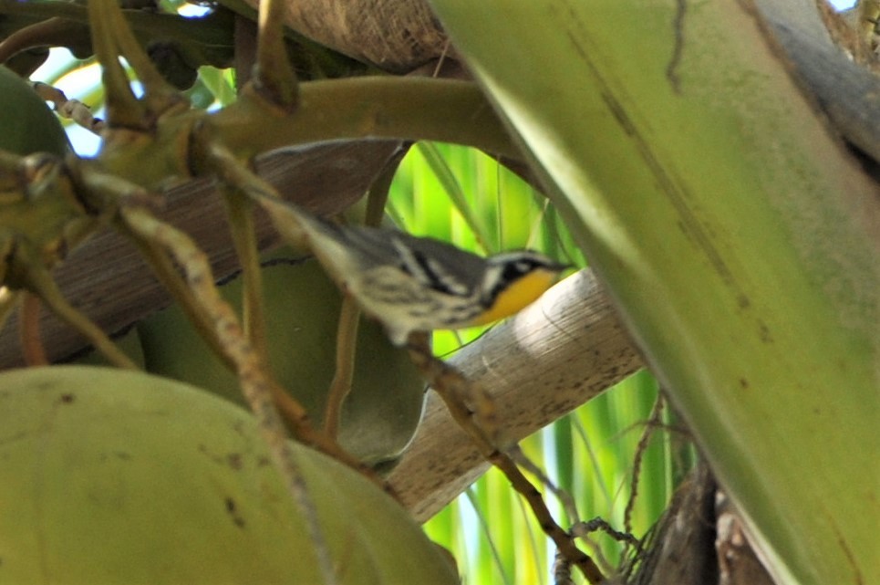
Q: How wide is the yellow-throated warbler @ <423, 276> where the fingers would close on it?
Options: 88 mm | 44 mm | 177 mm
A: 44 mm
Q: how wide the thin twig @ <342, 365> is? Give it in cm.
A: 0.8 cm
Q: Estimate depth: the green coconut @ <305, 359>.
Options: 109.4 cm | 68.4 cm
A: 109.4 cm
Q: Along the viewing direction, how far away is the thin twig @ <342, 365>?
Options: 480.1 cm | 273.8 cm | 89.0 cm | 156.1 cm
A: 89.0 cm
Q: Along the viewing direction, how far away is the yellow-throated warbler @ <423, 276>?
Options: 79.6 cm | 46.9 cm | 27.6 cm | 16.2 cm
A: 79.6 cm
